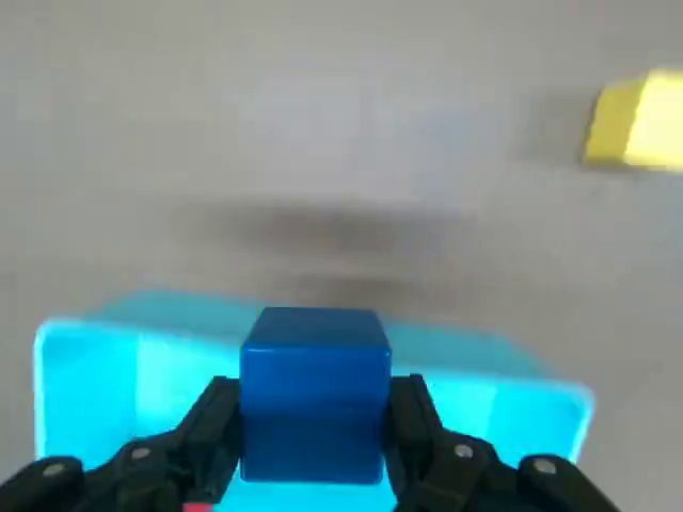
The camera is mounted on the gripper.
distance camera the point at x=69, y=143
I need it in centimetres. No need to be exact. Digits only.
30

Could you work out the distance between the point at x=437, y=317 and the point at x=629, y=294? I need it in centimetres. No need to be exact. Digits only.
15

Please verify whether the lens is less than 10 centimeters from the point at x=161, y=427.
No

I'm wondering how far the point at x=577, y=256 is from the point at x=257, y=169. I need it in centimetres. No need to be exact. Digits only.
25

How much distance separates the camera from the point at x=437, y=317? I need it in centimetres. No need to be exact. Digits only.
33

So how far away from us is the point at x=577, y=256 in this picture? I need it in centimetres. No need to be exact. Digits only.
32

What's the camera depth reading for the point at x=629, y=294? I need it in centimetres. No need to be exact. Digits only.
33

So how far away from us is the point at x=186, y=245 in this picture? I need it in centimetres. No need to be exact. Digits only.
32

